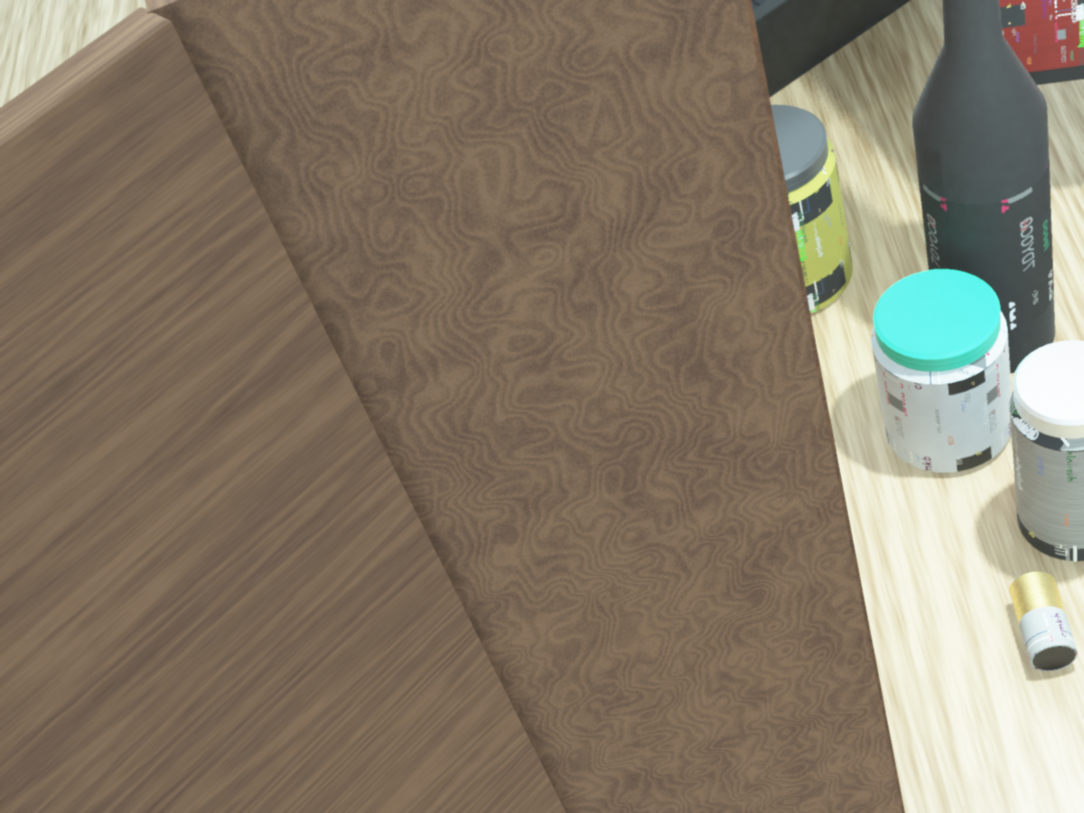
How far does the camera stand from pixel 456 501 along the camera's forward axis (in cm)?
58.8

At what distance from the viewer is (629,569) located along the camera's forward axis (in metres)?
0.642

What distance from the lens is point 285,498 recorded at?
0.529 meters

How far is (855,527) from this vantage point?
101.9 centimetres

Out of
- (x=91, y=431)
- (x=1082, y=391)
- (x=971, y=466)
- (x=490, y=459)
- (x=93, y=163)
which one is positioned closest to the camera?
(x=93, y=163)

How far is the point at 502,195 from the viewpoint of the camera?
19.79 inches

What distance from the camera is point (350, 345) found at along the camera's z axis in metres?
0.526

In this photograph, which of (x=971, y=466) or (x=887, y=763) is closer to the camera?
(x=887, y=763)

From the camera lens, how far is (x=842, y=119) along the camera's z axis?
1273mm

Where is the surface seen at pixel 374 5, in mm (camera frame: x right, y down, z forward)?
(-45, -108, 447)

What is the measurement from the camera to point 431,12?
1.488 feet

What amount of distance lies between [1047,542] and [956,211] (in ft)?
0.654

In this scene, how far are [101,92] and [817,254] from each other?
2.439 feet

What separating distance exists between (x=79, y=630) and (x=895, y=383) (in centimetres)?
60.4

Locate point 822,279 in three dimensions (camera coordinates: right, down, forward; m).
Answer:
(0.190, -0.086, 1.122)

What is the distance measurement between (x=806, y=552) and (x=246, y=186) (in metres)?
0.300

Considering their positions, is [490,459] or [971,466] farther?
[971,466]
